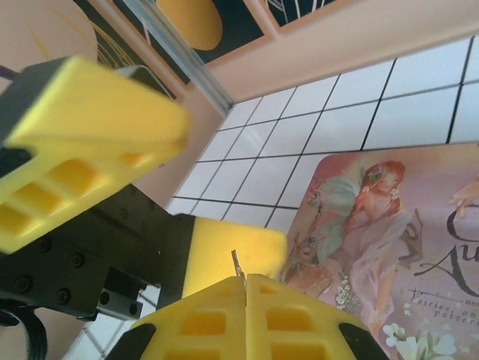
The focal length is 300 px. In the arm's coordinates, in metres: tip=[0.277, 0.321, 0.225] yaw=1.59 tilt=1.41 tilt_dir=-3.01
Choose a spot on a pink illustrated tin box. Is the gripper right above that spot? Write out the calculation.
Pink illustrated tin box: at (389, 225)
Where the gripper would land: below the image
Error right in the image: about 0.043 m
Error up in the image: about 0.099 m
Image right, in the arm's axes = (cos(yaw), sin(yaw)) = (cos(1.59), sin(1.59)) = (-0.019, 1.000)
Image up, in the arm's axes = (-sin(yaw), cos(yaw)) = (-1.000, -0.019)
Move = error right * image right + error up * image up = 0.043 * (-0.019, 1.000) + 0.099 * (-1.000, -0.019) = (-0.100, 0.041) m
Goal = tip + move = (0.277, 0.321) + (-0.100, 0.041) = (0.177, 0.362) m
Length of the move = sqrt((-0.100)^2 + 0.041^2) = 0.108 m
Lined up (within 0.02 m)? 0.108 >= 0.02, so no
